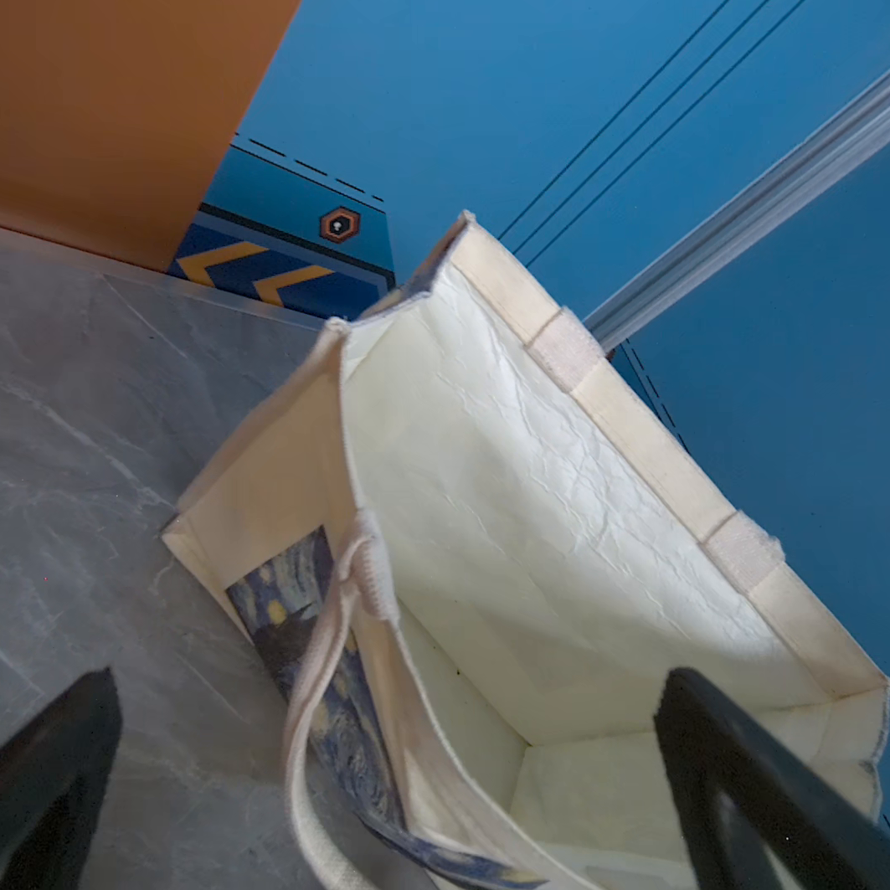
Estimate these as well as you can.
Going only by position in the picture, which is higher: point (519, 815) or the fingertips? The fingertips
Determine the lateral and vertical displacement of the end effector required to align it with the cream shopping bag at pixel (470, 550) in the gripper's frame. Right by 2.2 inches, then down by 8.0 inches
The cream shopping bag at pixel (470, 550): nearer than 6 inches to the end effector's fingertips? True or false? False
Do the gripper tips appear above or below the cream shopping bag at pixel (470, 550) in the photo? Below
